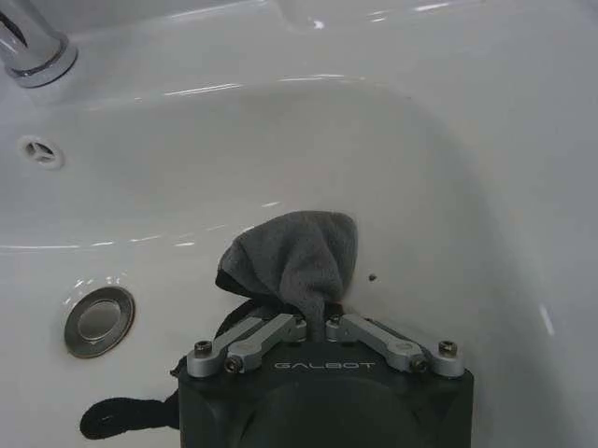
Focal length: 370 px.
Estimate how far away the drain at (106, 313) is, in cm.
27.5
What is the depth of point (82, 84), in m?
0.245
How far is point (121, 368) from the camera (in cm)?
26.6
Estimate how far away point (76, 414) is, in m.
0.254
